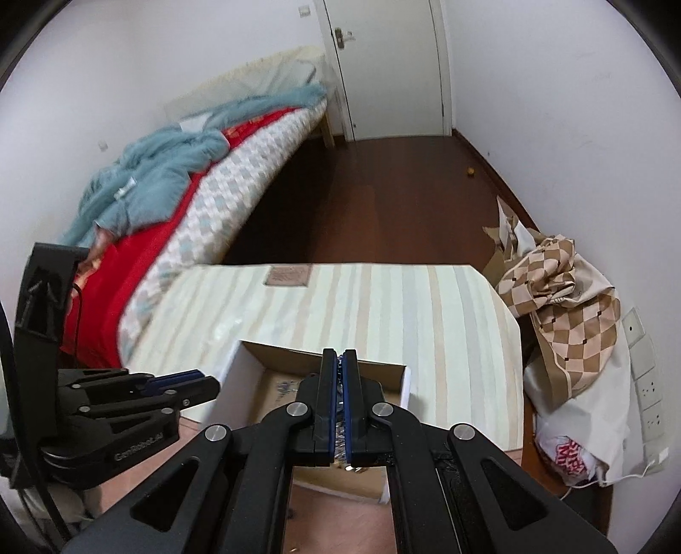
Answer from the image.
Question: From this vantage point, how far off is the bed at (192, 200), in cm? No need to be exact.
Answer: Around 64cm

Question: From this vantage point, how far off is the box at (243, 371), in cm? No need to be exact.
Answer: Around 27cm

Question: From this vantage point, how far off is the spot at pixel (291, 334), in cm? No need to be exact.
Answer: Around 34cm

Question: From this vantage point, how far off is the spot at pixel (488, 168), in cm? No need to be exact.
Answer: Around 132cm

Question: From this vantage point, how far off is the spot at pixel (209, 409), in cm? No need to be exact.
Answer: Around 22cm

Question: From this vantage point, how far off is the spot at pixel (538, 208), in cm? No need to be exact.
Answer: Around 85cm

Question: Depth reading at the spot at pixel (471, 186), in cm? No need to be exact.
Answer: Around 130cm

